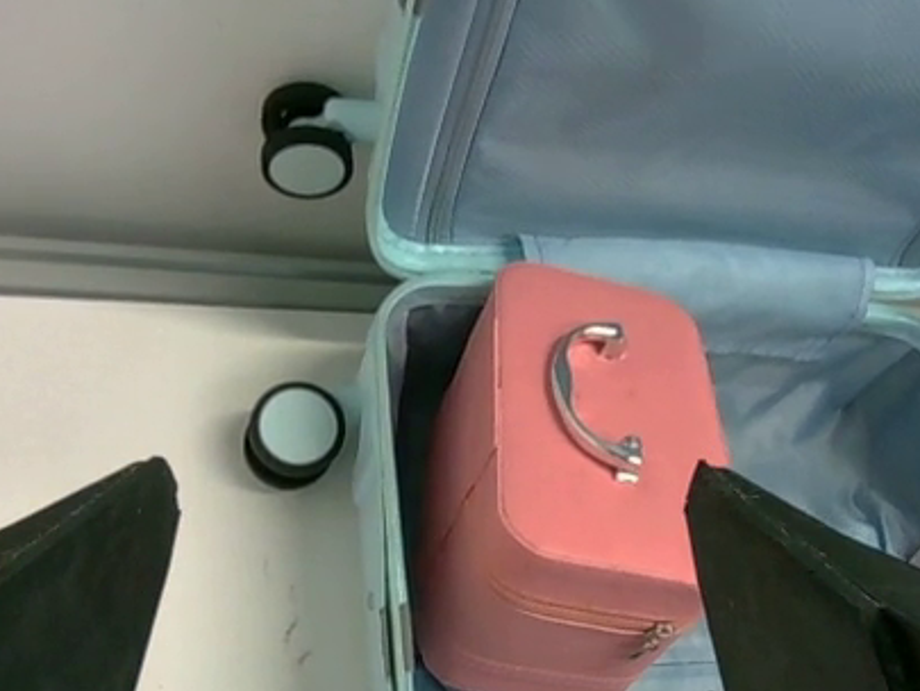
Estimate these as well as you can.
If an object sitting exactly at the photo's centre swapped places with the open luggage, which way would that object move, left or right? Right.
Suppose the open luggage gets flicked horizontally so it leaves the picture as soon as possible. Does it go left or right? Right.
